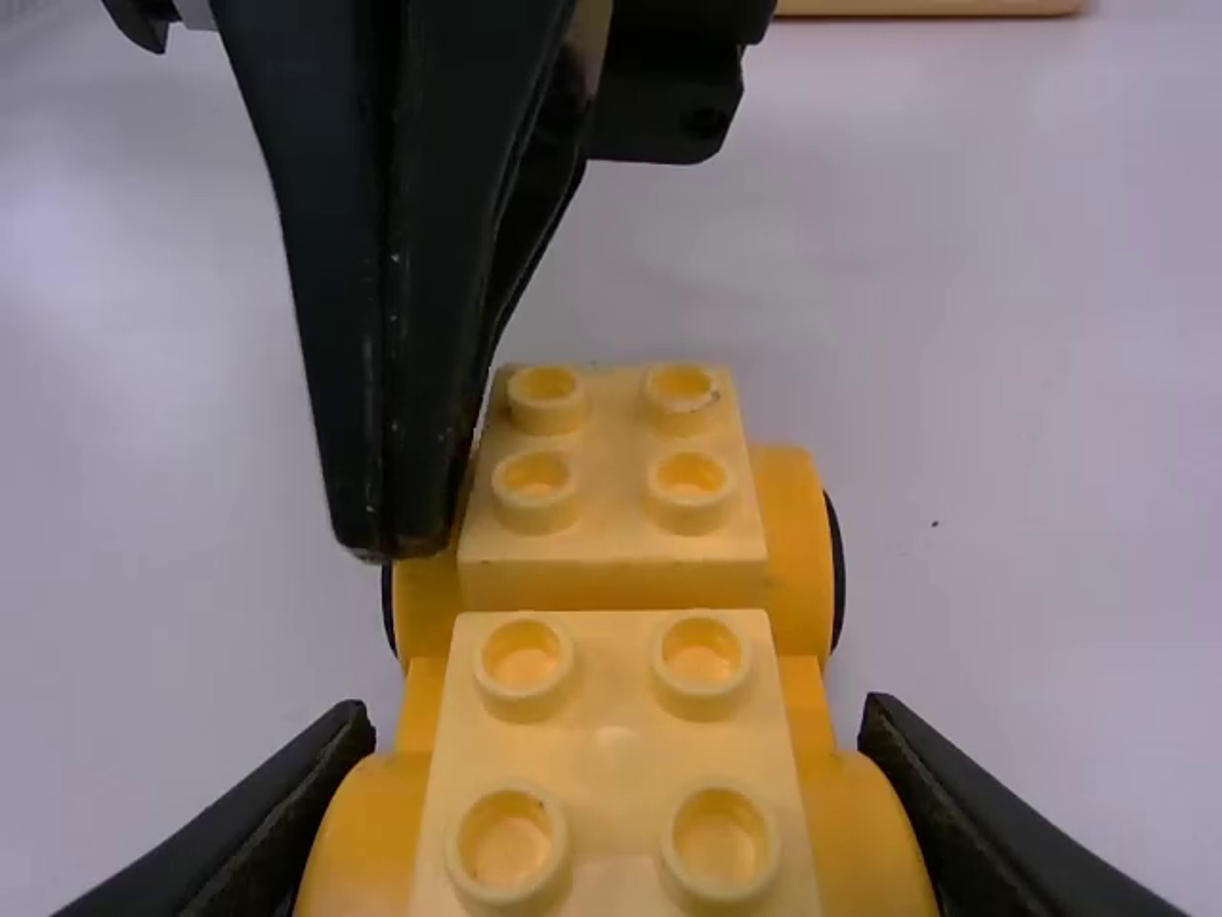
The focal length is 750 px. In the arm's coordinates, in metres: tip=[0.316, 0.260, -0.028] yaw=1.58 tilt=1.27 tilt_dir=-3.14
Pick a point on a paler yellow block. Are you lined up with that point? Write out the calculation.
Paler yellow block: pixel (613, 774)
Where the gripper would land, going straight down: (618, 742)
Gap right in the picture ≈ -0.001 m
Gap up in the picture ≈ -0.016 m
Picture right, in the arm's axes = (cos(yaw), sin(yaw)) = (cos(1.58), sin(1.58)) = (-0.009, 1.000)
Picture up, in the arm's axes = (-sin(yaw), cos(yaw)) = (-1.000, -0.009)
Move = gap right × picture right + gap up × picture up = -0.001 × (-0.009, 1.000) + (-0.016) × (-1.000, -0.009) = (0.016, -0.001) m
Goal = tip + move = (0.316, 0.260) + (0.016, -0.001) = (0.332, 0.259) m
Length of the move = √(0.016² + (-0.001)²) = 0.016 m
Lined up (within 0.02 m)? 0.016 < 0.02, so yes
